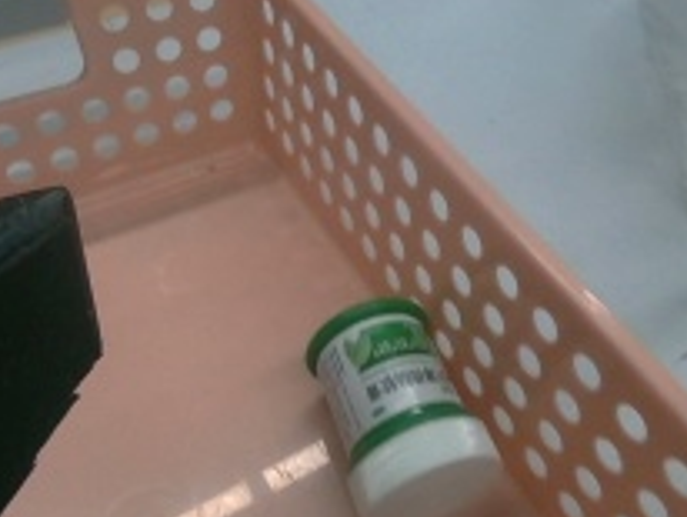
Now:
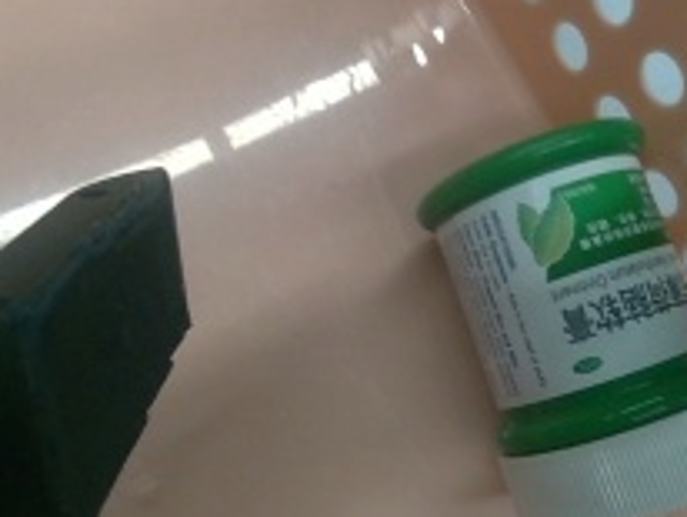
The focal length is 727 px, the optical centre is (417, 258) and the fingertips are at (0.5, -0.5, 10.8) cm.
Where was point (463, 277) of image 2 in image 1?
[325, 389]
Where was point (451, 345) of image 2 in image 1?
[337, 450]
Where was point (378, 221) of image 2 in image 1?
[294, 385]
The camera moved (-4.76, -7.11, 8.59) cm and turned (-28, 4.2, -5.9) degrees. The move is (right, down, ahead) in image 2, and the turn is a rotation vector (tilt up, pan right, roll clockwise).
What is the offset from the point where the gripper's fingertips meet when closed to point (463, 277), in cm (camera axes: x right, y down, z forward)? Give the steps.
In image 1: (325, 389)
Lens distortion: small
Without the rotation = (325, 389) rotated by (28, -4.2, 5.9) degrees = (270, 11)
Shift in y = 11 - 277 = -266 px
Pixels from centre = 11 - 258 = -247 px
Depth = (focal length × move down - pixels from centre × move ahead) / shift = (727 × (-7.11) - (-247) × 8.59) / (-266) = (-5168.97 - (-2121.73)) / (-266) = -3047.24 / (-266) = 11.5 cm
Right of the camera = (x - centre x) × depth / focal length = (463 - 417) × 11.5 / 727 = 0.7 cm
Down from the camera = (y - centre y) × depth / focal length = (277 - 258) × 11.5 / 727 = 0.3 cm
From the fingertips = (right, down, depth) - fingertips = (0.7, 0.3, 11.5) - (0.5, -0.5, 10.8) = (0.2, 0.8, 0.7) cm
Is that point where the fingertips would close? yes
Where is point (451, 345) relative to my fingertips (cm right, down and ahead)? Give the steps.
In image 1: (337, 450)
Lens distortion: small
Without the rotation = (337, 450) rotated by (28, -4.2, 5.9) degrees = (281, 76)
Shift in y = 76 - 345 = -269 px
Pixels from centre = 76 - 258 = -182 px
Depth = (focal length × move down - pixels from centre × move ahead) / shift = (727 × (-7.11) - (-182) × 8.59) / (-269) = (-5168.97 - (-1563.38)) / (-269) = -3605.59 / (-269) = 13.4 cm
Right of the camera = (x - centre x) × depth / focal length = (451 - 417) × 13.4 / 727 = 0.6 cm
Down from the camera = (y - centre y) × depth / focal length = (345 - 258) × 13.4 / 727 = 1.6 cm
From the fingertips = (right, down, depth) - fingertips = (0.6, 1.6, 13.4) - (0.5, -0.5, 10.8) = (0.1, 2.1, 2.6) cm
Is that point where the fingertips would close? no
